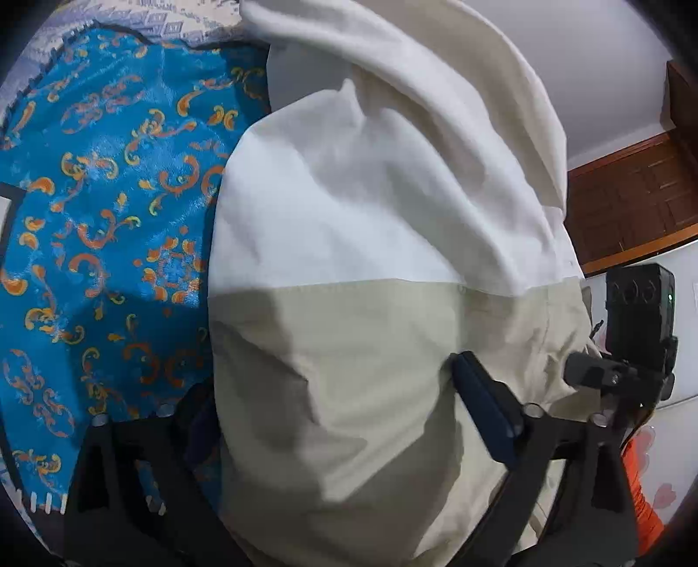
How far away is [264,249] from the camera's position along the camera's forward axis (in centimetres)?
8.1

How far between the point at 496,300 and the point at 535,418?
0.07 m

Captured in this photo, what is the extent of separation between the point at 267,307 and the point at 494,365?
114 millimetres

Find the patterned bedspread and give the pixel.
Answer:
[100,210]

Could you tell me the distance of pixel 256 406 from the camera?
7.7 cm

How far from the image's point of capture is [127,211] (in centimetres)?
7.0

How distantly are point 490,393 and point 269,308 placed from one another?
81 mm

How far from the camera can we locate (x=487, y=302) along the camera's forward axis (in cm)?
12.3

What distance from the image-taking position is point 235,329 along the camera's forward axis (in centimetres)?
8.1

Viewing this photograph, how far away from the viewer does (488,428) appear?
0.07 m

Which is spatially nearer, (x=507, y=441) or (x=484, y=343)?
(x=507, y=441)

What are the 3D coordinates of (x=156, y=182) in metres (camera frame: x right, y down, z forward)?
(-0.073, -0.037, 0.076)

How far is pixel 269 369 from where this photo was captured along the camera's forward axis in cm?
7.9

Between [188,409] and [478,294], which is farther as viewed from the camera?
[478,294]

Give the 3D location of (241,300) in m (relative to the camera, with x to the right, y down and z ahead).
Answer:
(-0.035, 0.006, 0.081)

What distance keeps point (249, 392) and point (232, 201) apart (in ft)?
0.21

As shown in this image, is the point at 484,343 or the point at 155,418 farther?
the point at 484,343

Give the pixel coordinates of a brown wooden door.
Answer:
(633,196)

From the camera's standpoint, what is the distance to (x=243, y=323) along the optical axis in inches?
3.17
